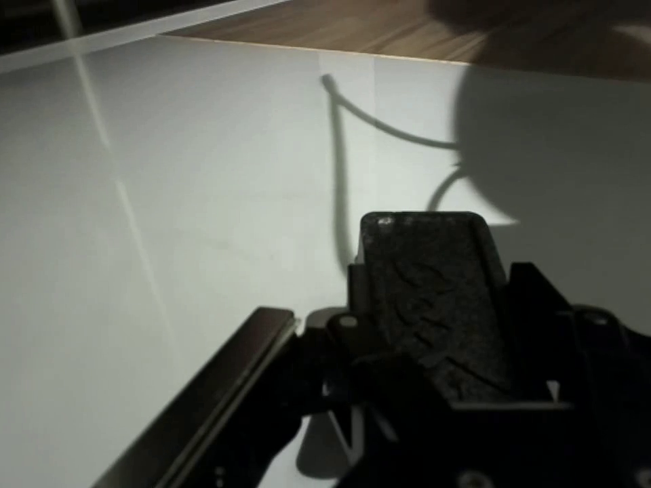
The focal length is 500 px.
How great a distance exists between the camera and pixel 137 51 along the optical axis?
2.333 feet

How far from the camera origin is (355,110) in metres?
0.439

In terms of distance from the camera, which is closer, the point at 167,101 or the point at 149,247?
the point at 149,247

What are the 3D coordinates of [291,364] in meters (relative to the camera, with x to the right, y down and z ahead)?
(-0.008, 0.028, 0.116)

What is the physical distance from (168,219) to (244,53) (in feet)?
1.436

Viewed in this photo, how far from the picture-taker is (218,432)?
0.283 feet

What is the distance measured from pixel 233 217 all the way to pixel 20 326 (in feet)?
0.376

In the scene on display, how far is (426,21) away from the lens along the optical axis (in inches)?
30.03

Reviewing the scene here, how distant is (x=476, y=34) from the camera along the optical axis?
666 millimetres

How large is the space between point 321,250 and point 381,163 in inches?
4.29

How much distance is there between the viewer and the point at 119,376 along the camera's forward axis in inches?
7.92

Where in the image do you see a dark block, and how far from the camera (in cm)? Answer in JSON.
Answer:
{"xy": [433, 312], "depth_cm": 14.6}

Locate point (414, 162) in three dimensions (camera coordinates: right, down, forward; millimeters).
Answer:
(62, -56, 339)

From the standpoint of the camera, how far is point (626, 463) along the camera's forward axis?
0.069 m

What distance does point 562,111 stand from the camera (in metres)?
0.400

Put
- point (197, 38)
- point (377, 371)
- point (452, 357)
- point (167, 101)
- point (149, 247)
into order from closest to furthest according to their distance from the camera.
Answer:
point (377, 371) → point (452, 357) → point (149, 247) → point (167, 101) → point (197, 38)

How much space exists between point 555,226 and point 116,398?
0.222 m

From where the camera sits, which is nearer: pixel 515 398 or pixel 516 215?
pixel 515 398
